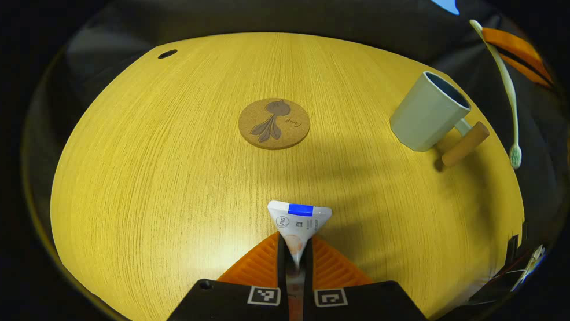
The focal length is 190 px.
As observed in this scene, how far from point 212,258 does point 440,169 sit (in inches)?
11.79

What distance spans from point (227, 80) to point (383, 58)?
0.41m

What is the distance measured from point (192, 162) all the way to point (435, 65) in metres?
0.77

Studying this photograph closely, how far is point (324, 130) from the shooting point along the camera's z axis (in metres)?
0.21

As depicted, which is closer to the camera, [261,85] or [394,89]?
[261,85]

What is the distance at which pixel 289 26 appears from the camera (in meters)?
0.40

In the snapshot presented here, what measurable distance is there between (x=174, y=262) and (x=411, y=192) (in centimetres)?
25.7

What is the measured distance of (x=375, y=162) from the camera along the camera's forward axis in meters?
0.19

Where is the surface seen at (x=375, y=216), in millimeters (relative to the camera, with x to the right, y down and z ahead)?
(86, 62, 154)

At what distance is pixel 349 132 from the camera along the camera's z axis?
0.21 m

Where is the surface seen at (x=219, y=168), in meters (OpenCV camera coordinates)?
(-0.064, 0.008, 0.172)

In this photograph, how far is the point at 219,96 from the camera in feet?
0.76

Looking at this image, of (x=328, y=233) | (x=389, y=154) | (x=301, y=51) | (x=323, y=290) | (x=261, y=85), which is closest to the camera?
(x=323, y=290)

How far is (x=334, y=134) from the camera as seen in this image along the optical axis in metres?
0.21

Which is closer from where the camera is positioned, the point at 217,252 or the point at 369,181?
the point at 217,252

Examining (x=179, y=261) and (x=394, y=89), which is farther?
(x=394, y=89)

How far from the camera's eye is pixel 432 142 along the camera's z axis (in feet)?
0.60

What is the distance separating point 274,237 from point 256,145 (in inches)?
4.09

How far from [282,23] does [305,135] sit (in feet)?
1.49

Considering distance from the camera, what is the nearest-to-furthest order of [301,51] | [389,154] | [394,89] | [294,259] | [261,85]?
[294,259], [389,154], [261,85], [394,89], [301,51]

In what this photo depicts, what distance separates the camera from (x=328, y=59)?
32.7 cm

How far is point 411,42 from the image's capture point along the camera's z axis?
0.35m

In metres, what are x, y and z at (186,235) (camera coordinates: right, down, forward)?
(-0.087, 0.073, 0.134)
